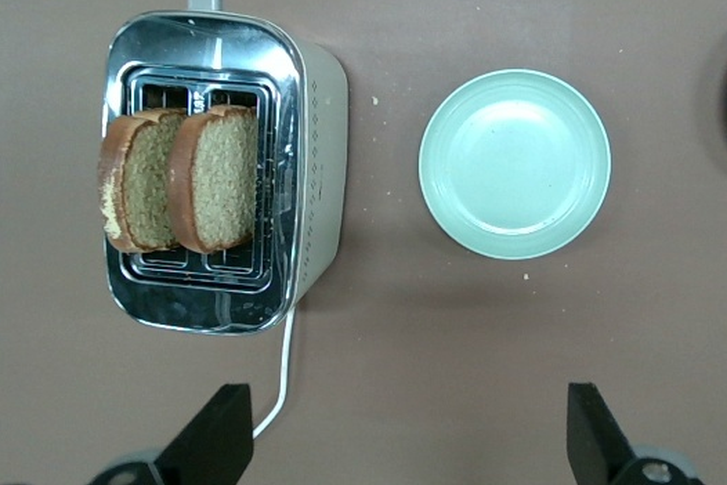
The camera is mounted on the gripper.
Query: In the camera image, does the toaster fail to be on the gripper's left?
Result: no
Query: Sideways bump of the toaster with the gripper: leading edge is right or left, camera view?
Result: left
